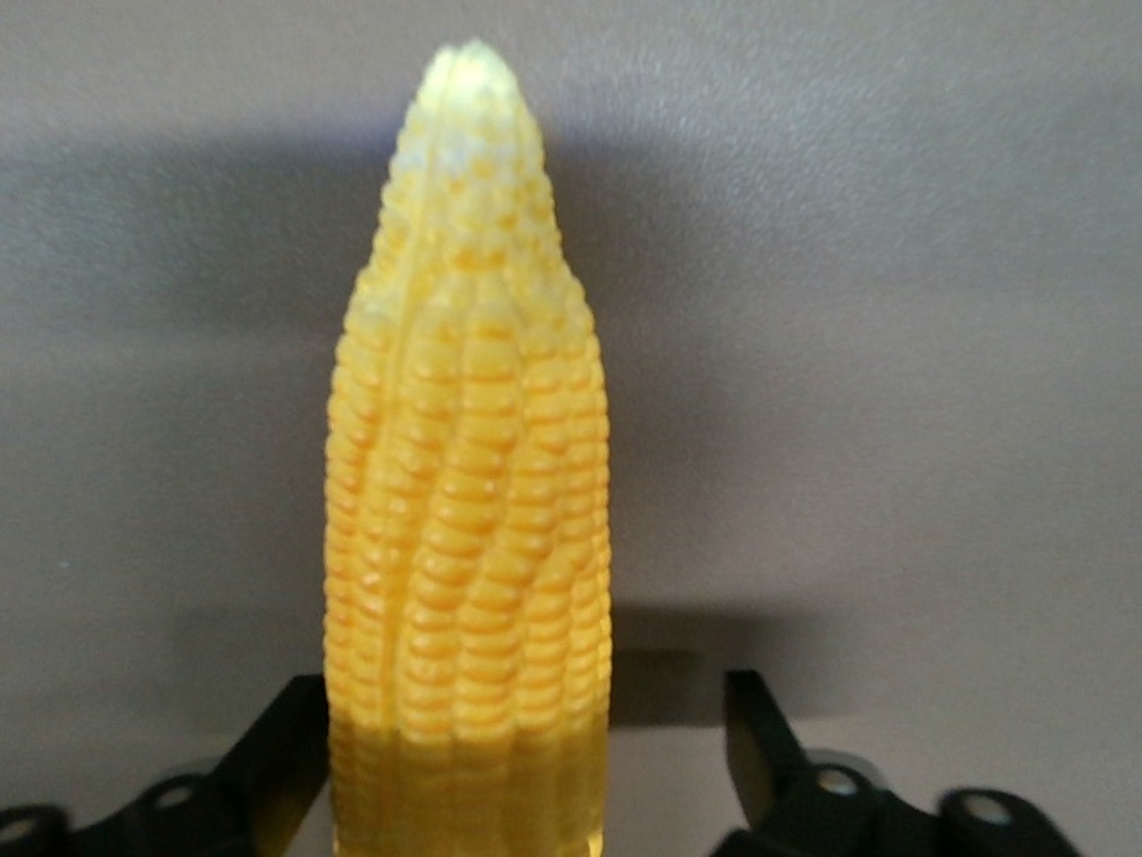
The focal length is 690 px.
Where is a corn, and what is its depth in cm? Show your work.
Position in the image: (470, 540)
Edge pixels: (327, 449), (607, 449)
Size in pixels = 607 - 327 = 280 px
True size ≈ 4.1 cm
Depth = focal length × true size / size in pixels = 690 × 4.1 / 280 = 10.1 cm
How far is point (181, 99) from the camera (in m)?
0.11
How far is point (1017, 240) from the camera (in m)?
0.12
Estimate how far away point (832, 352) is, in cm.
12.1
